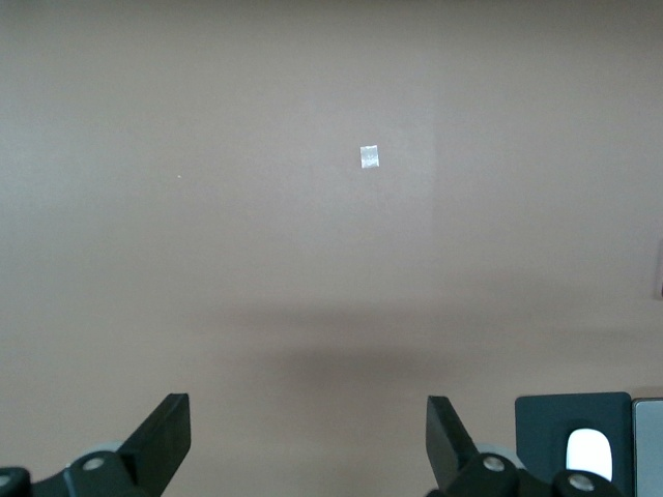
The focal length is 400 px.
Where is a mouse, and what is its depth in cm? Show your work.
Pixel: (586, 456)
Endpoints: (567, 454), (610, 454)
Span in the image = 610 - 567 = 43 px
Physical span ≈ 5.7 cm
Distance = focal length · physical span / span in the image = 400 · 5.7 / 43 = 53.0 cm
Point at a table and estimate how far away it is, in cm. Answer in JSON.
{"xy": [308, 425], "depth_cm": 60.2}
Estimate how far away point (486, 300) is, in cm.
57.0
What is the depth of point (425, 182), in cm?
56.1
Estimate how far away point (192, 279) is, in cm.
59.6
